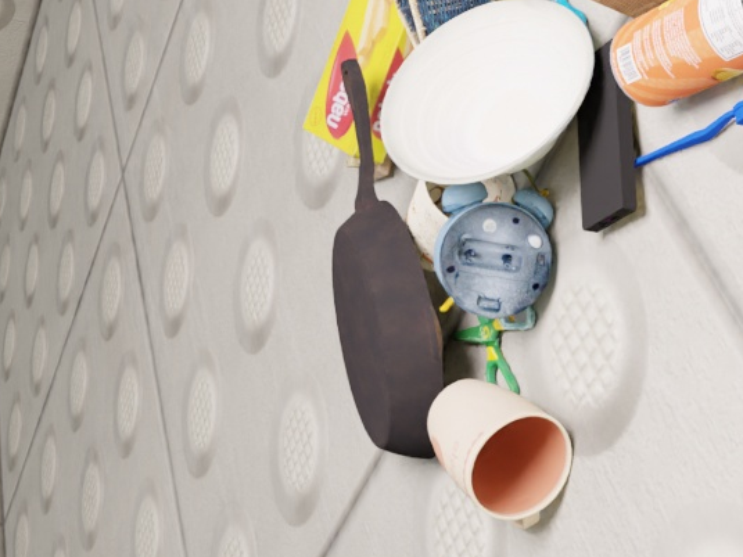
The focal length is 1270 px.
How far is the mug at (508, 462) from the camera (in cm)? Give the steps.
Edge pixels: (432, 401), (561, 492)
Actual size across the view ≈ 12.0 cm
Apparent size = √((561 - 432)² + (492 - 401)²) = 158 px
Depth = focal length · actual size / apparent size = 1270 · 12.0 / 158 = 96.5 cm
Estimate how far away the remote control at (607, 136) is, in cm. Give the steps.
Edge pixels: (606, 43), (614, 225)
Actual size across the view ≈ 13.3 cm
Apparent size = √((614 - 606)² + (225 - 43)²) = 182 px
Depth = focal length · actual size / apparent size = 1270 · 13.3 / 182 = 92.8 cm
